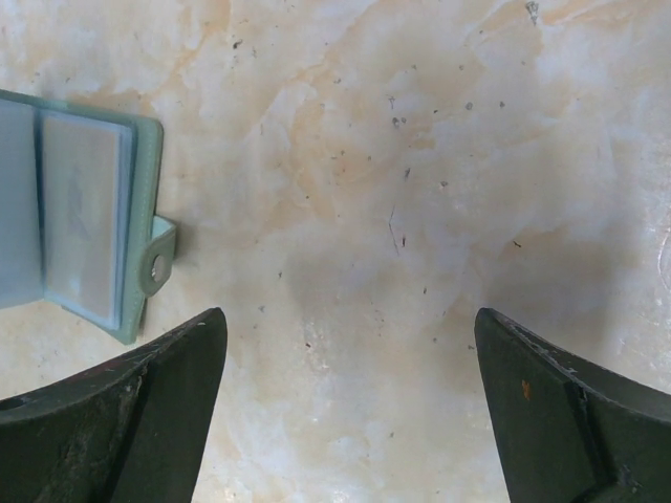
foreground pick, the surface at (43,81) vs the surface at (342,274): the surface at (342,274)
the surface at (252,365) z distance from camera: 19.7 centimeters
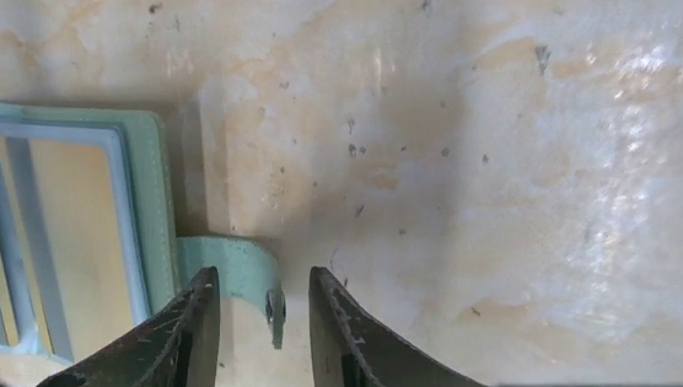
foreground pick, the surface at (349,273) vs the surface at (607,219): the surface at (607,219)
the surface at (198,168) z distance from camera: 16.5 centimeters
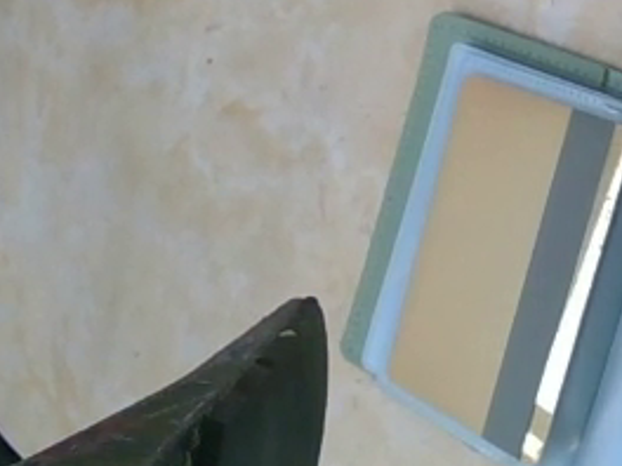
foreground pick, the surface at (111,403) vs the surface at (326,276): the surface at (326,276)
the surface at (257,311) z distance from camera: 34.3 centimeters
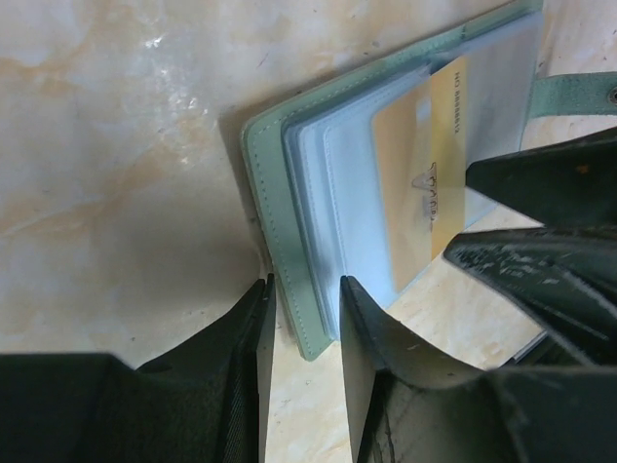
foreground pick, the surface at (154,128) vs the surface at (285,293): the surface at (154,128)
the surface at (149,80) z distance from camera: 10.1 centimeters
